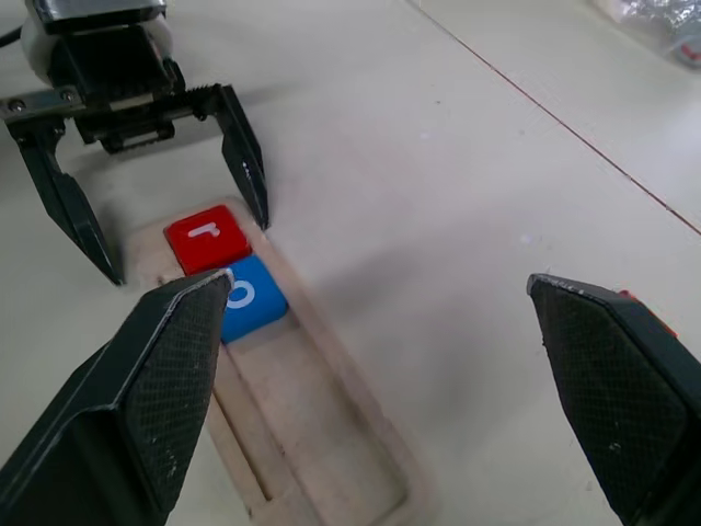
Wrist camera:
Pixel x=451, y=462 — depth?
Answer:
~16.2 cm
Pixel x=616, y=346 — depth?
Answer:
~7.1 cm
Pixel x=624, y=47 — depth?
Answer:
~34.2 cm
